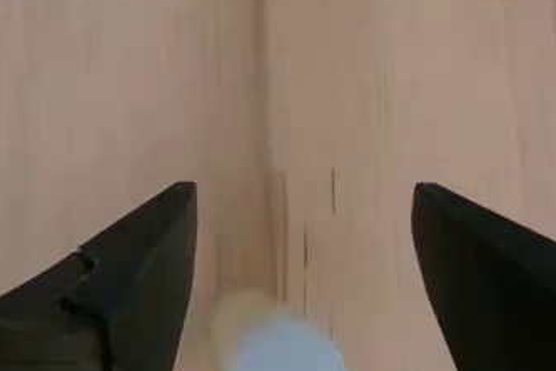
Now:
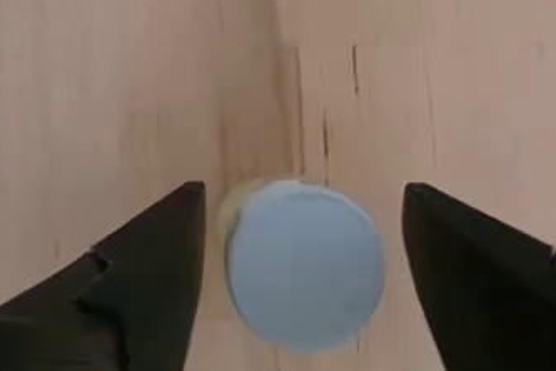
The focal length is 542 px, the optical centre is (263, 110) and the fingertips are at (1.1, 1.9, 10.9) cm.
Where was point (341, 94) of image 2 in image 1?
[321, 214]
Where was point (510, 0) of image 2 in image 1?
[466, 136]
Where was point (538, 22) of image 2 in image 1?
[489, 155]
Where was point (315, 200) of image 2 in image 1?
[295, 336]
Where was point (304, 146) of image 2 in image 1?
[287, 264]
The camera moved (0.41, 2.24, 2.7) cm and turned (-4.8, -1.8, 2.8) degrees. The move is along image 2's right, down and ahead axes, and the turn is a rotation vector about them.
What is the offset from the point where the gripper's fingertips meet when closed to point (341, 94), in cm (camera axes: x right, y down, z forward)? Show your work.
Match in image 1: (321, 214)
Lens distortion: small
With the camera's turn undone = (321, 214) rotated by (4.8, 1.8, -2.8) degrees = (341, 165)
Parallax in y = 165 - 94 = 71 px
Pixels from centre = 165 - 110 = 55 px
Depth = (focal length * move down - pixels from centre * move ahead) / parallax = (542 * 2.24 - 55 * 2.7) / 71 = (1214.08 - 148.5) / 71 = 1065.58 / 71 = 15.0 cm
Right of the camera = (x - centre x) * depth / focal length = (341 - 263) * 15.0 / 542 = 2.2 cm
Down from the camera = (y - centre y) * depth / focal length = (94 - 110) * 15.0 / 542 = -0.4 cm
From the fingertips = (right, down, depth) - fingertips = (2.2, -0.4, 15.0) - (1.1, 1.9, 10.9) = (1.1, -2.3, 4.1) cm
Between the fingers? no
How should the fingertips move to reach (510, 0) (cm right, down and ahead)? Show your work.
Match in image 1: (466, 136)
Lens distortion: small
With the camera's turn undone = (466, 136) rotated by (4.8, 1.8, -2.8) degrees = (486, 80)
Parallax in y = 80 - 0 = 80 px
Pixels from centre = 80 - 110 = -30 px
Depth = (focal length * move down - pixels from centre * move ahead) / parallax = (542 * 2.24 - (-30) * 2.7) / 80 = (1214.08 - (-81)) / 80 = 1295.08 / 80 = 16.2 cm
Right of the camera = (x - centre x) * depth / focal length = (510 - 263) * 16.2 / 542 = 7.4 cm
Down from the camera = (y - centre y) * depth / focal length = (0 - 110) * 16.2 / 542 = -3.3 cm
From the fingertips = (right, down, depth) - fingertips = (7.4, -3.3, 16.2) - (1.1, 1.9, 10.9) = (6.3, -5.2, 5.3) cm
Between the fingers? no
